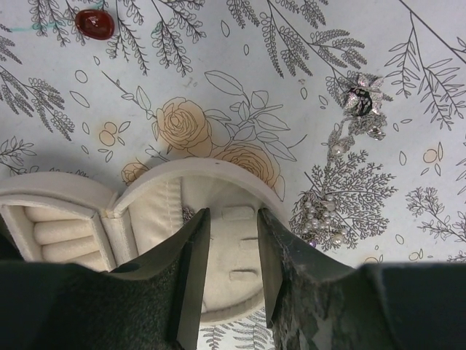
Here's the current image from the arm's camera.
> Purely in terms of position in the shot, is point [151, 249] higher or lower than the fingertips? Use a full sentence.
In the shot, point [151, 249] appears lower than the fingertips.
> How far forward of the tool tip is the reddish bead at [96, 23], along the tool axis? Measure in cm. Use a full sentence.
The forward distance from the fingertips along the approach axis to the reddish bead at [96, 23] is 5.1 cm.
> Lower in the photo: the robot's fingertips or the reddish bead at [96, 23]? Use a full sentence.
The robot's fingertips are lower in the photo.
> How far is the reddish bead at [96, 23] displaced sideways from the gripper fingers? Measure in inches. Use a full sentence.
Relative to the jaws, the side-to-side position of the reddish bead at [96, 23] is 2.4 in left.
